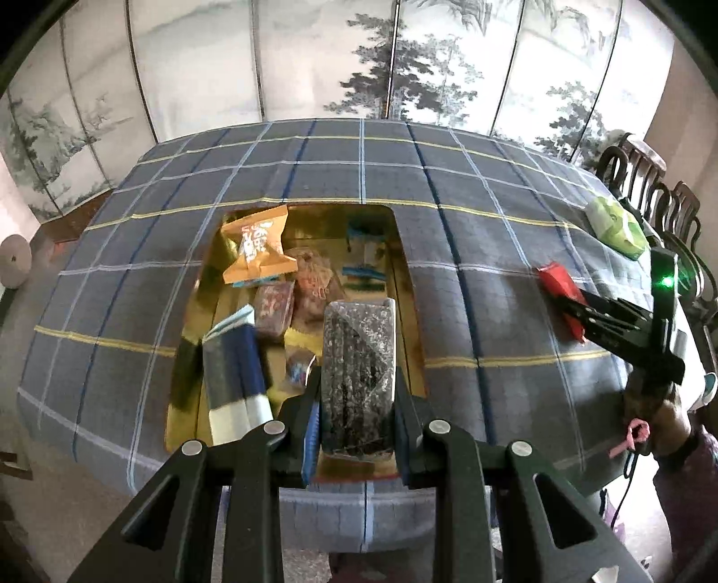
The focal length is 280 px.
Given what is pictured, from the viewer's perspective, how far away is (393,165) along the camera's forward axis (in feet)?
1.305

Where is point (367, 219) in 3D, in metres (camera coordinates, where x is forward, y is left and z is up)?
(0.271, -0.010, 0.086)

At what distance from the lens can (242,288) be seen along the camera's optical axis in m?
0.251

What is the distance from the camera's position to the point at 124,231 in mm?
307

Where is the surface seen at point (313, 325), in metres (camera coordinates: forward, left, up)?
(0.226, 0.036, -0.017)

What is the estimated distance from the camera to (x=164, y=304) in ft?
0.796

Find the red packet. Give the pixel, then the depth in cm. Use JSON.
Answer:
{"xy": [557, 283], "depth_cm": 25.5}

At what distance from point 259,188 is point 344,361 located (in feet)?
1.120

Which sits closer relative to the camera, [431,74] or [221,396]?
[221,396]

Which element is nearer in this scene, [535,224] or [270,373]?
[270,373]

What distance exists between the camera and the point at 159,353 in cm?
21.4

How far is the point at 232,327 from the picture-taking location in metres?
0.202

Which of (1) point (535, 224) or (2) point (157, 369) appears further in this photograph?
(1) point (535, 224)

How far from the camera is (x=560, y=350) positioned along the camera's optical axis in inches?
9.19

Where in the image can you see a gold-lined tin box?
[406, 269]

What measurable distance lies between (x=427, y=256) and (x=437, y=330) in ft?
0.294

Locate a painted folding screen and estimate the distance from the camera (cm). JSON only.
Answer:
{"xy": [359, 67], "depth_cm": 70.7}

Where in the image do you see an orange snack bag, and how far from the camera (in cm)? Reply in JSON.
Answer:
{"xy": [258, 246], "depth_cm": 22.1}

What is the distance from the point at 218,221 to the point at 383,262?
0.219 m

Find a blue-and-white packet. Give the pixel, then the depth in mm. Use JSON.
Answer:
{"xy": [234, 377], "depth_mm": 182}

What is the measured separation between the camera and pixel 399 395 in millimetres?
96

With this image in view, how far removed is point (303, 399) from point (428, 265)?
0.223 m

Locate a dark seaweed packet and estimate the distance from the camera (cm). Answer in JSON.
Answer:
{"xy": [359, 358], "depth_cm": 10.0}
